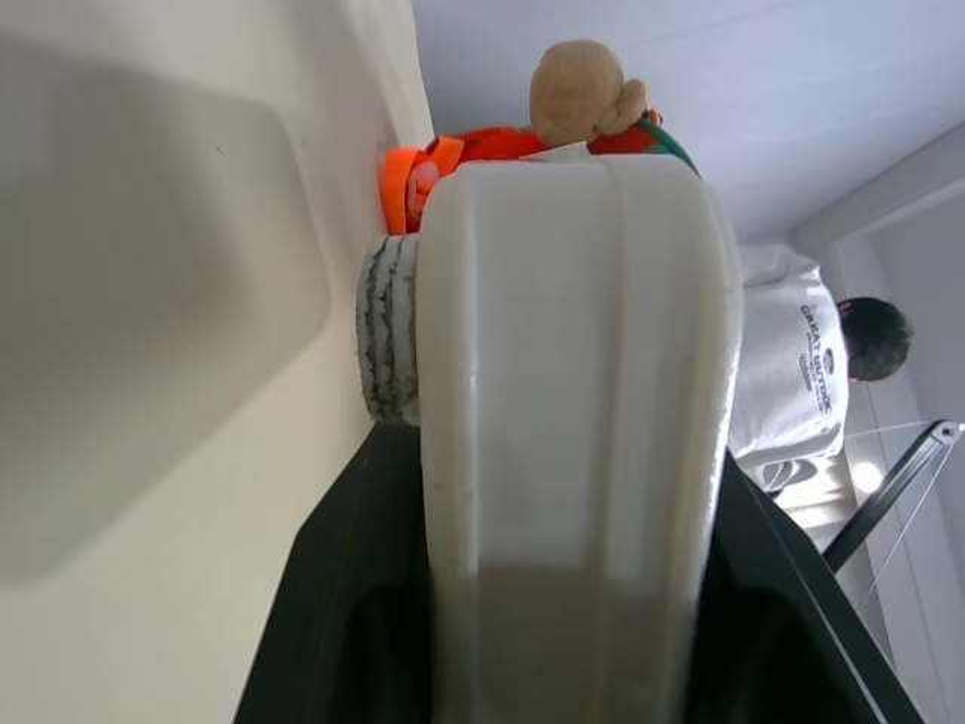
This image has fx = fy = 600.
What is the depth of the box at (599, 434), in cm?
6.1
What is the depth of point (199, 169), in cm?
17.2
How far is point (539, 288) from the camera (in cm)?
5.9
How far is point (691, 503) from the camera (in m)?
0.058
